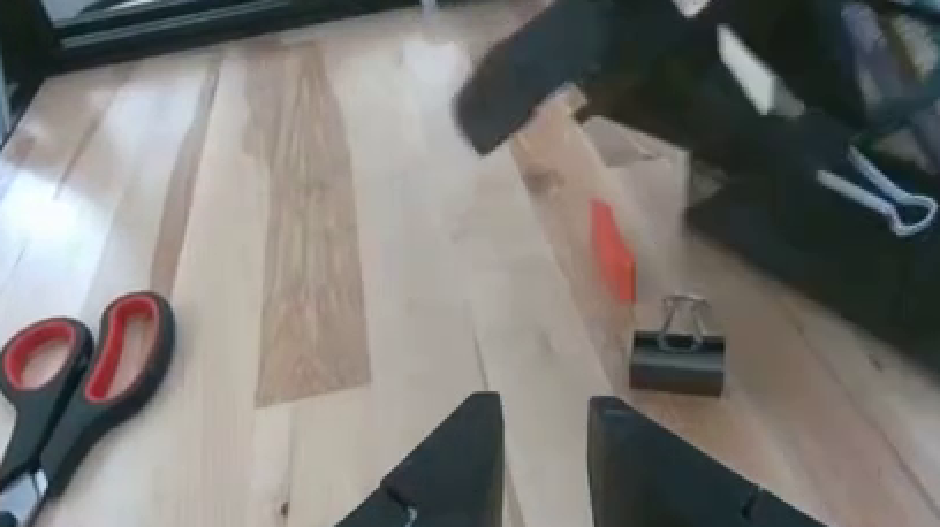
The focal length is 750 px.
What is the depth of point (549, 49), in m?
0.20
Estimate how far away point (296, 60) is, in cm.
54.5
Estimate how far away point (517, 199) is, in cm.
37.4
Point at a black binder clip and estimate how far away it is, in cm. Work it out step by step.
Pixel: (673, 357)
Edges: (634, 345), (724, 345)
Span in pixels = 724 - 634 = 90 px
Actual span ≈ 3.1 cm
Distance = focal length × actual span / span in pixels = 750 × 3.1 / 90 = 25.8 cm
